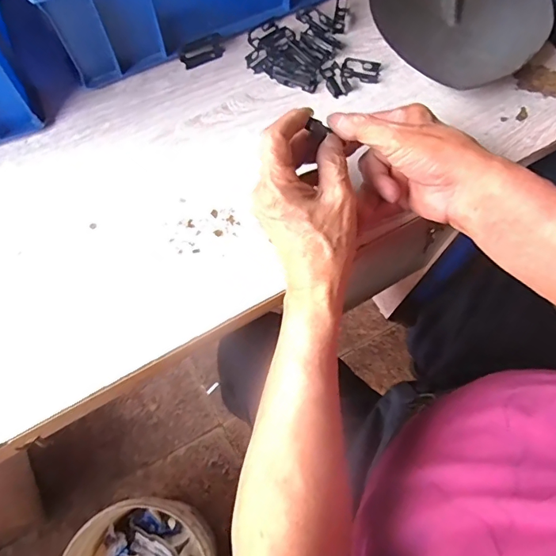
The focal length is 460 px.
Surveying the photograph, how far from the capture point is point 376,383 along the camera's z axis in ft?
3.71

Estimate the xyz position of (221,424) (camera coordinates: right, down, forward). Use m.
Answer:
(-0.137, 0.356, 1.104)

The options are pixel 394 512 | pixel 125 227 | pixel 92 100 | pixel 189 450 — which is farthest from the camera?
pixel 189 450

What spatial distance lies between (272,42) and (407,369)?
0.88 m

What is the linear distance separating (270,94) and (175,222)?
0.17 m

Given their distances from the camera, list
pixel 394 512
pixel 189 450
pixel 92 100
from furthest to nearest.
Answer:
pixel 189 450 > pixel 92 100 > pixel 394 512

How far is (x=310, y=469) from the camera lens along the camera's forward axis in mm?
311

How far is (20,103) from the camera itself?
1.356 ft

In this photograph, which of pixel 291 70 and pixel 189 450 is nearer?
pixel 291 70

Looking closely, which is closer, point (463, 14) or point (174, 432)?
point (463, 14)

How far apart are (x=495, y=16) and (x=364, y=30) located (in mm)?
140

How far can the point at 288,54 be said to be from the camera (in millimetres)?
475

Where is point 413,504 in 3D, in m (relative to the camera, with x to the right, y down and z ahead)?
(0.103, 0.171, 0.344)

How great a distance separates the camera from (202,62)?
486mm

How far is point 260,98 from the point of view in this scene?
1.533 feet

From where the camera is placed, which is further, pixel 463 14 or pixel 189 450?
pixel 189 450

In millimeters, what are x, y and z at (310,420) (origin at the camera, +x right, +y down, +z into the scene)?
(23, 100, 320)

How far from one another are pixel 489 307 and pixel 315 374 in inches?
14.39

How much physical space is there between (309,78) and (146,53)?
0.17 meters

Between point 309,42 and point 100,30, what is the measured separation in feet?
0.68

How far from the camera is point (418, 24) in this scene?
0.49 metres

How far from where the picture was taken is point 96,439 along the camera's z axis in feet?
3.43

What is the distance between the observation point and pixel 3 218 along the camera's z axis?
0.41m
